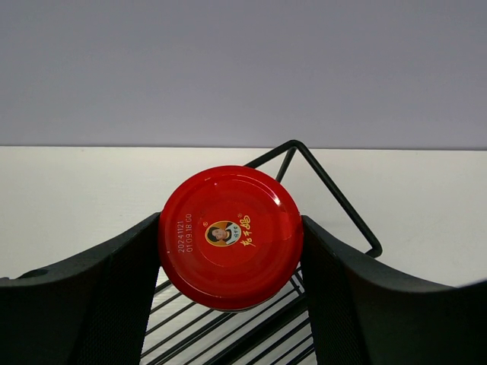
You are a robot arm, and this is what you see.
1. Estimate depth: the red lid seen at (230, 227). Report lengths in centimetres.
I'd say 12.5 cm.
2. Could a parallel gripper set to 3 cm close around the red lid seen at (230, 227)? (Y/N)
N.
